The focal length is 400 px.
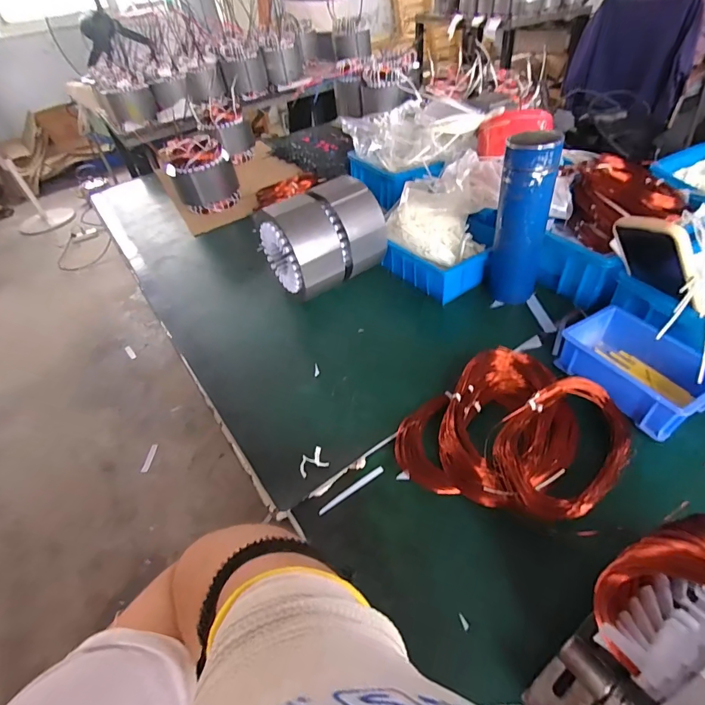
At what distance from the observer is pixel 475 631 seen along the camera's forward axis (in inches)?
12.72

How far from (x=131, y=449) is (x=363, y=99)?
1.520 meters

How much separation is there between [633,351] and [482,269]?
0.752 ft

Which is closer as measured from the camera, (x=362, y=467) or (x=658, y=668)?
(x=658, y=668)

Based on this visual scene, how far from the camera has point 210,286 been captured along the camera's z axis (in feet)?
2.482

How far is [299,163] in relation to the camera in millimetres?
1093

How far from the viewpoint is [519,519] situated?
38.6cm

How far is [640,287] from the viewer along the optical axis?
481mm

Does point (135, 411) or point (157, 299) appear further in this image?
point (135, 411)

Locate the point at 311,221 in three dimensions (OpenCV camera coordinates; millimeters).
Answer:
(-61, -194, 589)

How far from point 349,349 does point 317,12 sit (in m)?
2.195

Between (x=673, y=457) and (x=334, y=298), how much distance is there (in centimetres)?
48.6

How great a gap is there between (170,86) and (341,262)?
130.0 centimetres

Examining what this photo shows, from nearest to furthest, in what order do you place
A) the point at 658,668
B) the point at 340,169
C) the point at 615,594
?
the point at 658,668, the point at 615,594, the point at 340,169

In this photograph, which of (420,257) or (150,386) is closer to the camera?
(420,257)

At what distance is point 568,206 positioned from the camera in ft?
2.046

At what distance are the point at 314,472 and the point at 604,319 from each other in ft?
1.326

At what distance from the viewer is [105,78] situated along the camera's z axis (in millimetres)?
1377

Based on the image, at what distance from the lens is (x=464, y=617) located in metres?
0.331

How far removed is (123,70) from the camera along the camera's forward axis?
1.420m

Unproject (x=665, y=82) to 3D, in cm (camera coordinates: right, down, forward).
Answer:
(152.9, -131.7, 193.9)

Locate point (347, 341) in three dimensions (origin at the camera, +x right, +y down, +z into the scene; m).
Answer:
(-0.007, -0.016, 0.575)

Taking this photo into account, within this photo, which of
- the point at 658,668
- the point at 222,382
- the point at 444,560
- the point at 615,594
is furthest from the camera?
the point at 222,382
